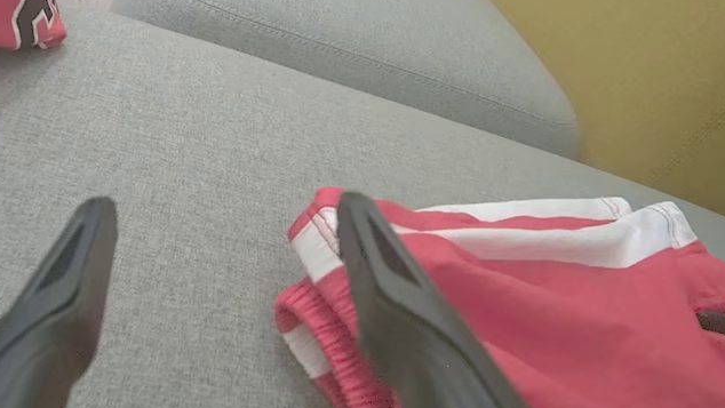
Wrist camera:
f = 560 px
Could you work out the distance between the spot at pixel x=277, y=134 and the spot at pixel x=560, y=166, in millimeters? about 257 mm
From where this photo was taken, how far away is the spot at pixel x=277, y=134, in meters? about 0.314 m
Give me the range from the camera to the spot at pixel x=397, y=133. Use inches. about 15.4 in
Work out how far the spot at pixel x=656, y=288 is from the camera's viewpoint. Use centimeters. about 32.6 cm
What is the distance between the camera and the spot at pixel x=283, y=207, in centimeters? about 26.6 cm
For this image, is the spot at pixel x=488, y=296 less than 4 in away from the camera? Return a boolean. false
